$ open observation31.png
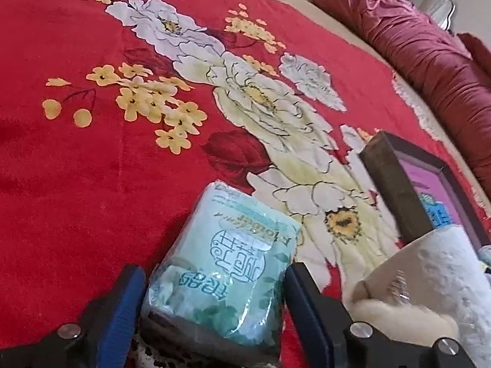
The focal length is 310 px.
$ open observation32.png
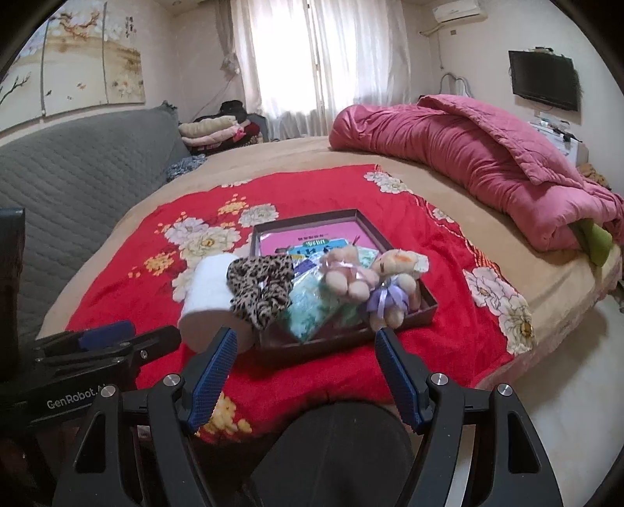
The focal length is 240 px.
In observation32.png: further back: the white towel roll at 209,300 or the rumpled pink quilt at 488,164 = rumpled pink quilt
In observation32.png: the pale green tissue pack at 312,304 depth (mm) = 256
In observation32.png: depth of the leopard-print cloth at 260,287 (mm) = 266
